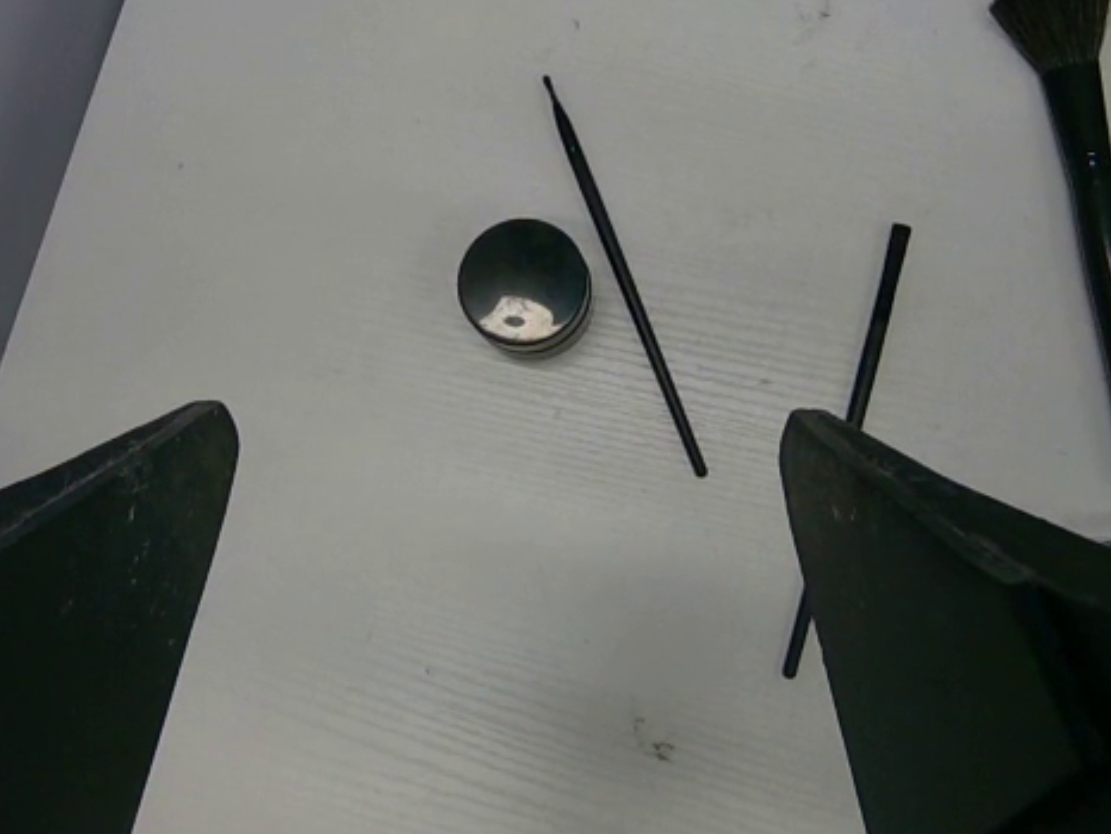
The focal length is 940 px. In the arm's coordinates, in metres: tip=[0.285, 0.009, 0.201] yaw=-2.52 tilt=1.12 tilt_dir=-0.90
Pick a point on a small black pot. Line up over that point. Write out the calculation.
Small black pot: pixel (523, 289)
Spot straight below the gripper: (579, 489)
Gap right in the picture ≈ -0.017 m
Gap up in the picture ≈ 0.065 m
Picture right, in the arm's axes = (cos(yaw), sin(yaw)) = (cos(-2.52), sin(-2.52)) = (-0.813, -0.582)
Picture up, in the arm's axes = (-sin(yaw), cos(yaw)) = (0.582, -0.813)
Move = gap right · picture right + gap up · picture up = -0.017 · (-0.813, -0.582) + 0.065 · (0.582, -0.813) = (0.052, -0.043) m
Target = tip + move = (0.285, 0.009) + (0.052, -0.043) = (0.337, -0.034) m
Length of the move = √(0.052² + (-0.043)²) = 0.067 m
Lined up before moving (within 0.02 m)? 0.067 ≥ 0.02, so no
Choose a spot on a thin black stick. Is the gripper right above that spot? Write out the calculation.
Thin black stick: pixel (623, 277)
Spot straight below the gripper: (579, 489)
Gap right in the picture ≈ 0.017 m
Gap up in the picture ≈ 0.077 m
Picture right, in the arm's axes = (cos(yaw), sin(yaw)) = (cos(-2.52), sin(-2.52)) = (-0.813, -0.582)
Picture up, in the arm's axes = (-sin(yaw), cos(yaw)) = (0.582, -0.813)
Move = gap right · picture right + gap up · picture up = 0.017 · (-0.813, -0.582) + 0.077 · (0.582, -0.813) = (0.031, -0.072) m
Target = tip + move = (0.285, 0.009) + (0.031, -0.072) = (0.316, -0.063) m
Length of the move = √(0.031² + (-0.072)²) = 0.078 m
Lined up (within 0.02 m)? 0.078 ≥ 0.02, so no
